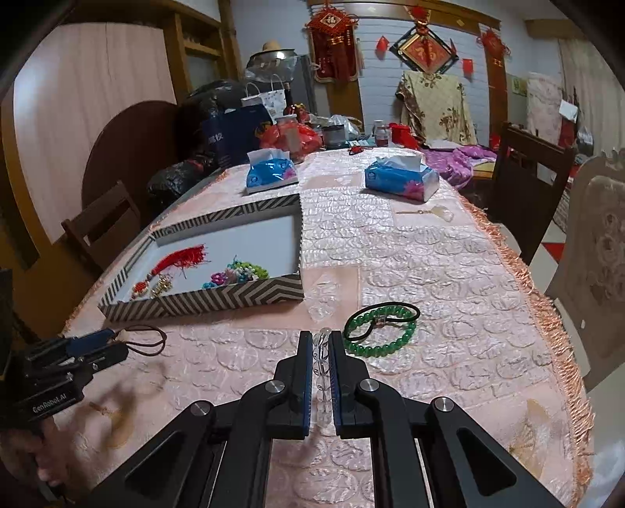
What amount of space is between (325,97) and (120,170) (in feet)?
7.574

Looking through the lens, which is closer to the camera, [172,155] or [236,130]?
[236,130]

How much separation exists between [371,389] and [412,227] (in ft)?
1.043

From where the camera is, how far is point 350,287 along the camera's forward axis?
26.4cm

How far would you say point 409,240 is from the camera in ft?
1.038

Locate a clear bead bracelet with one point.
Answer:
(320, 375)

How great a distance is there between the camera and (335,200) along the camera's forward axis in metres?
0.454

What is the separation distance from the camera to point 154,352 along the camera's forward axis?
229 mm

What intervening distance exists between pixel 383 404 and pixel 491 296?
23.2cm

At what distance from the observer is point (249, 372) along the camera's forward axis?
20.1 centimetres

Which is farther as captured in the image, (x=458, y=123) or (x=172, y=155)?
(x=458, y=123)

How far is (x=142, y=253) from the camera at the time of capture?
15.25 inches

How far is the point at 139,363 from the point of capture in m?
0.219

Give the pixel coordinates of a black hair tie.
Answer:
(406, 308)

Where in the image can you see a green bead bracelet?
(381, 332)

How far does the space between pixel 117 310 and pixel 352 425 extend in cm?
35.7

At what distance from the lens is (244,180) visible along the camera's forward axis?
2.250ft

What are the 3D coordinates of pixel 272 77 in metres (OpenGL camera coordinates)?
(-0.341, 1.616, -1.434)

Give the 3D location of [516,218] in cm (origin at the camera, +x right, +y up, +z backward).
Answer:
(70.7, 20.6, -60.4)

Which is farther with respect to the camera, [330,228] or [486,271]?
[330,228]
